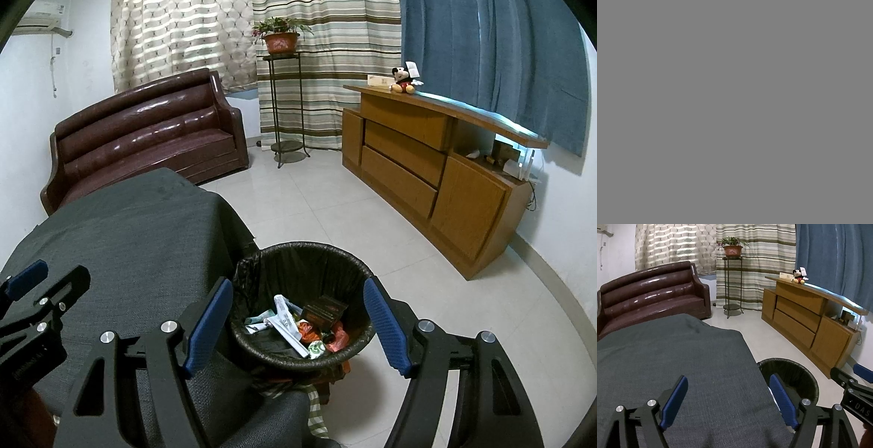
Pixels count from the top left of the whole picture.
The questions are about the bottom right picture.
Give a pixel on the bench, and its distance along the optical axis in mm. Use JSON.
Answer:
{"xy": [661, 362], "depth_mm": 268}

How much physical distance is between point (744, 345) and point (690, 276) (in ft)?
6.73

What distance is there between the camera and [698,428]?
0.15m

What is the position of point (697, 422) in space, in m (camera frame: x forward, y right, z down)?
(0.156, -0.058, 0.135)

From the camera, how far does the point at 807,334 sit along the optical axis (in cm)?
109.8

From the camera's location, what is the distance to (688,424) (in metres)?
0.15

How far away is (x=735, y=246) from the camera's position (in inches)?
56.11

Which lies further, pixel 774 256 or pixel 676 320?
pixel 774 256

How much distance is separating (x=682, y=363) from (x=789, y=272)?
203.7 centimetres

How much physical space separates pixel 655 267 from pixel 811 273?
2.33 m

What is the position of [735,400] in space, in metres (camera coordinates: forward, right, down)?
(0.198, 0.002, 0.112)

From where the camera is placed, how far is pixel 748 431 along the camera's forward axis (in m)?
0.15

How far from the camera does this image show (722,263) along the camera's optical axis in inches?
76.15

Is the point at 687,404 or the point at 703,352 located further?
the point at 703,352

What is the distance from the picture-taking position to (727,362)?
28.1 centimetres

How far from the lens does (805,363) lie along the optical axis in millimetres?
1087

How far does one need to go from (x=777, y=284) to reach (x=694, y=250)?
1.59 metres

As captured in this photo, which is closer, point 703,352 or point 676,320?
point 703,352
